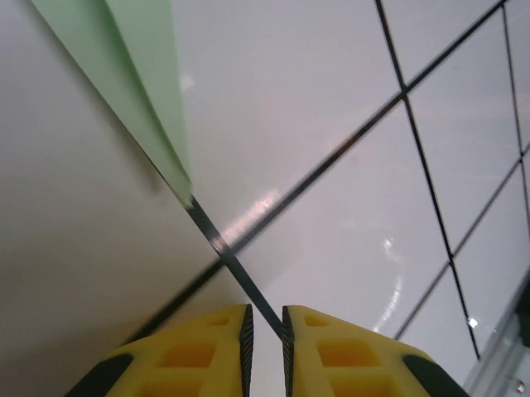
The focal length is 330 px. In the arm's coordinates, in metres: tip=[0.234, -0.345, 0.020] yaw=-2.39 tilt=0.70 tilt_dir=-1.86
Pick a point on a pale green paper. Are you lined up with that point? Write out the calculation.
Pale green paper: at (84, 25)
Spot straight below the gripper: (243, 303)
Error right in the image: about -0.041 m
Error up in the image: about 0.074 m
Image right, in the arm's axes = (cos(yaw), sin(yaw)) = (cos(-2.39), sin(-2.39)) = (-0.731, -0.683)
Image up, in the arm's axes = (-sin(yaw), cos(yaw)) = (0.683, -0.731)
Move = error right * image right + error up * image up = -0.041 * (-0.731, -0.683) + 0.074 * (0.683, -0.731) = (0.081, -0.026) m
Goal = tip + move = (0.234, -0.345) + (0.081, -0.026) = (0.315, -0.371) m
Length of the move = sqrt(0.081^2 + (-0.026)^2) = 0.085 m
Lined up (within 0.02 m)? 0.085 >= 0.02, so no
